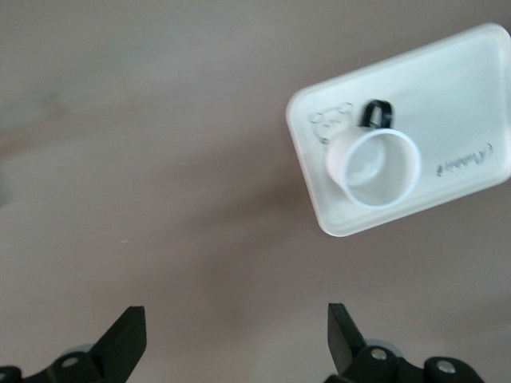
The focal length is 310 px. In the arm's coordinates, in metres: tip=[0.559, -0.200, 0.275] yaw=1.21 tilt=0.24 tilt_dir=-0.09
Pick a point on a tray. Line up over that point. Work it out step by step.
Tray: pixel (471, 88)
Where the gripper would land: (237, 176)
Gap right in the image ≈ 0.324 m
Gap up in the image ≈ 0.114 m
Image right, in the arm's axes = (cos(yaw), sin(yaw)) = (cos(1.21), sin(1.21)) = (0.353, 0.936)
Image up, in the arm's axes = (-sin(yaw), cos(yaw)) = (-0.936, 0.353)
Move = gap right * image right + gap up * image up = 0.324 * (0.353, 0.936) + 0.114 * (-0.936, 0.353) = (0.008, 0.344) m
Target = tip + move = (0.559, -0.200) + (0.008, 0.344) = (0.567, 0.144) m
Length of the move = sqrt(0.008^2 + 0.344^2) = 0.344 m
Lined up already (within 0.02 m)? 0.344 >= 0.02, so no
